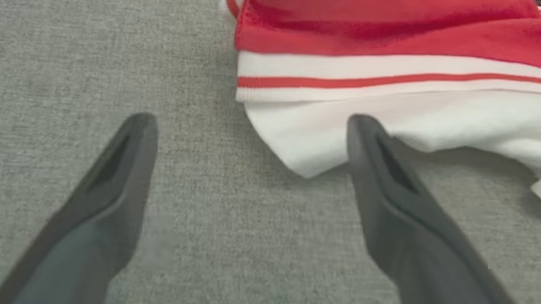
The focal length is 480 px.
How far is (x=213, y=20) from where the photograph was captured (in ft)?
0.639

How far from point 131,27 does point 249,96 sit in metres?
0.066

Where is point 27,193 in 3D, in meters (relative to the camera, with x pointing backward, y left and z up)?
(-0.139, 0.072, -0.012)

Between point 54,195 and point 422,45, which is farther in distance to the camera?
point 422,45

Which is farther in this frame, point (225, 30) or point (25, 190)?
point (225, 30)

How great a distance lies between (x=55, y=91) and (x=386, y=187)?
4.82 inches

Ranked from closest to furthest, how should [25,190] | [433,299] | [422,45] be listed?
1. [433,299]
2. [25,190]
3. [422,45]

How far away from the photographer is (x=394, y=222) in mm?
82

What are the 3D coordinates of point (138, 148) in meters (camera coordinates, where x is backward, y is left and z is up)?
(-0.091, 0.025, 0.001)

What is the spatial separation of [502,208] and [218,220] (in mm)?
100

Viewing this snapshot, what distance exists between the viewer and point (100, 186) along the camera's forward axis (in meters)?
0.082

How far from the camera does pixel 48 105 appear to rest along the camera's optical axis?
0.511 ft

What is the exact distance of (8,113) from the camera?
0.151 m

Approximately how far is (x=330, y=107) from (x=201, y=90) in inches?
1.84

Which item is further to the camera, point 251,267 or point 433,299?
point 251,267

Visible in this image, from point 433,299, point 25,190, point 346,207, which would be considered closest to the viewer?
point 433,299

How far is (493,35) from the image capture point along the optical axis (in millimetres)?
192

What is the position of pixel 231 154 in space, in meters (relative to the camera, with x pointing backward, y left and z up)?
(-0.161, 0.013, 0.000)

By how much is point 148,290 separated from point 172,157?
0.042 meters

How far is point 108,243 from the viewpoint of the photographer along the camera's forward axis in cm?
7.7

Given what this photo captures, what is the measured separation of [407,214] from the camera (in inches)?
3.18

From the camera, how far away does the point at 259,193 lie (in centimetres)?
15.6

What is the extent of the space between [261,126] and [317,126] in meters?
0.018
